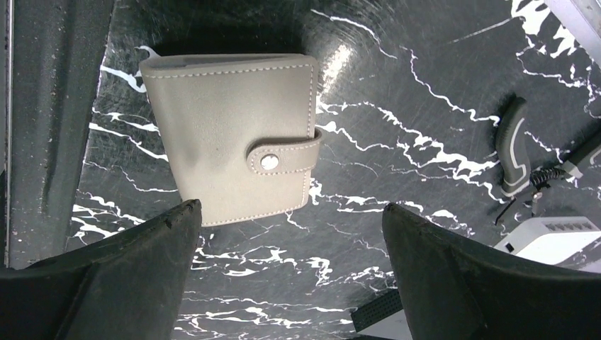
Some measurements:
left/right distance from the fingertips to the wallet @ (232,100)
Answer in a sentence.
For the fingers to line up with the wallet, the hand should shift 2.6 cm to the left.

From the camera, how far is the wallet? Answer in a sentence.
The estimated depth of the wallet from the camera is 13.9 cm.

